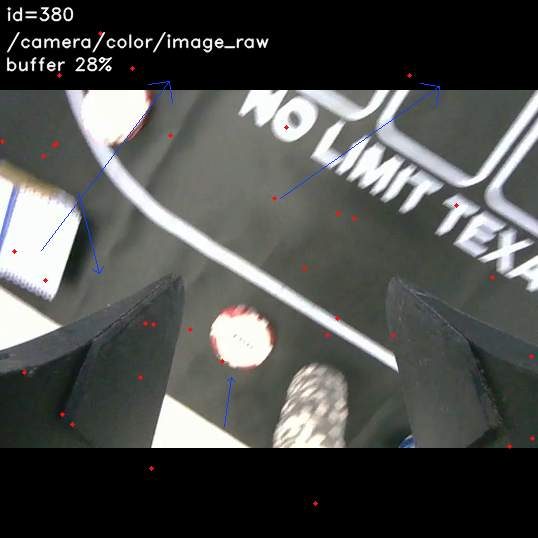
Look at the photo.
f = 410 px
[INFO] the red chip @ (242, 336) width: 46 millimetres
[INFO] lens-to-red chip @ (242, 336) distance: 296 millimetres
